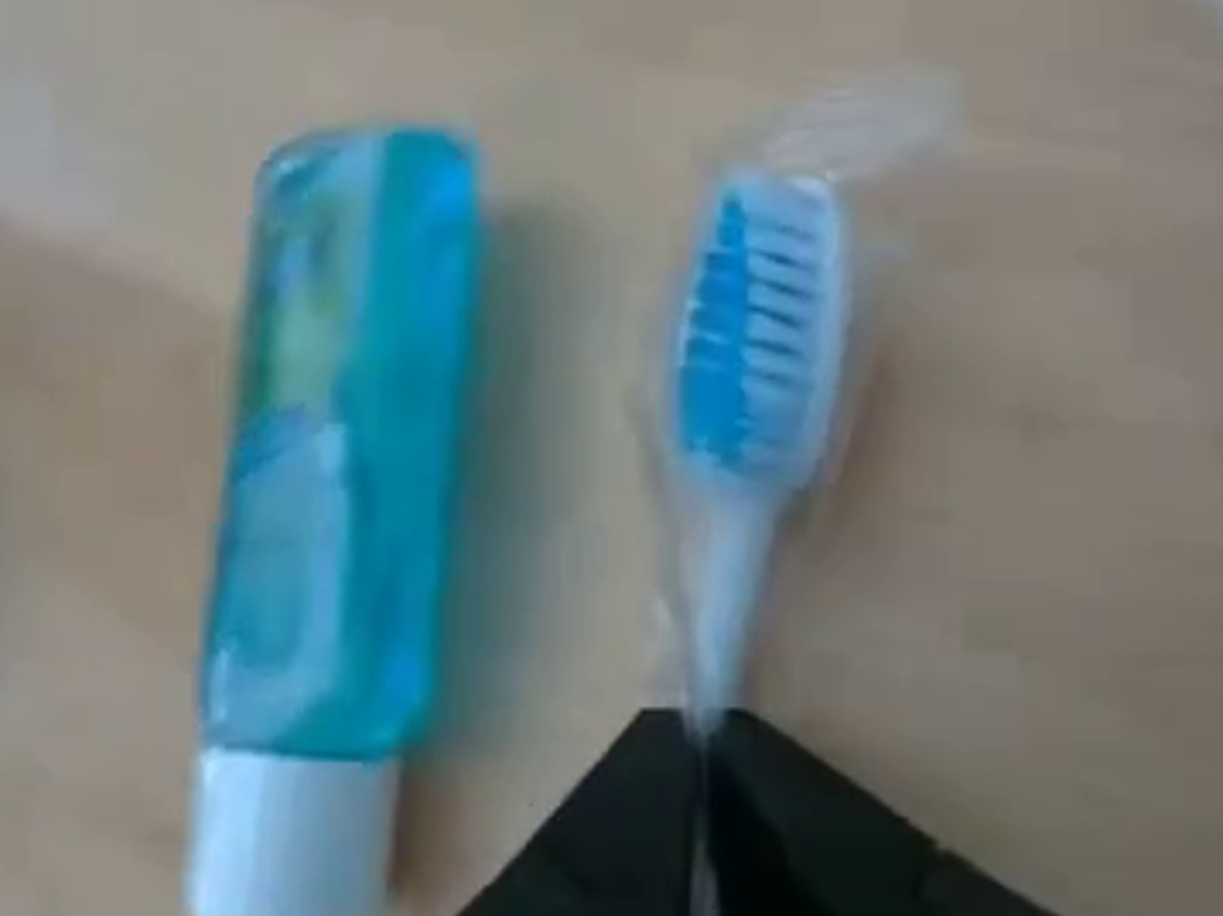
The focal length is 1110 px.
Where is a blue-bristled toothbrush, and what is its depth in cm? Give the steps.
Pixel: (760, 353)
Endpoints: (674, 443), (819, 467)
Apparent size = sqrt((819 - 674)**2 + (467 - 443)**2) = 147 px
Actual size ~ 1.4 cm
Depth = focal length * actual size / apparent size = 1110 * 1.4 / 147 = 10.6 cm
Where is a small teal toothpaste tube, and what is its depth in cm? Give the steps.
Pixel: (356, 333)
Endpoints: (224, 521), (445, 544)
Apparent size = sqrt((445 - 224)**2 + (544 - 521)**2) = 222 px
Actual size ~ 2.7 cm
Depth = focal length * actual size / apparent size = 1110 * 2.7 / 222 = 13.5 cm
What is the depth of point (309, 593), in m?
0.124
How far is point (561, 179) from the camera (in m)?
0.137
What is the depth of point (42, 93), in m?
0.198
